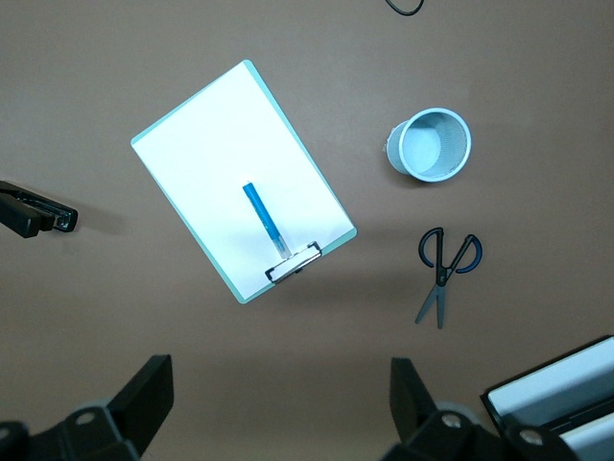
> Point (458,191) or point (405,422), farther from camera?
point (458,191)
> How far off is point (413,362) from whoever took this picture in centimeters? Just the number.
61.1
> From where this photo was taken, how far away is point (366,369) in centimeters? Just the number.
61.6
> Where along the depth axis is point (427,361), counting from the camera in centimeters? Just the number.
61.0
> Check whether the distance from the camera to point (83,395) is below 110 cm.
yes
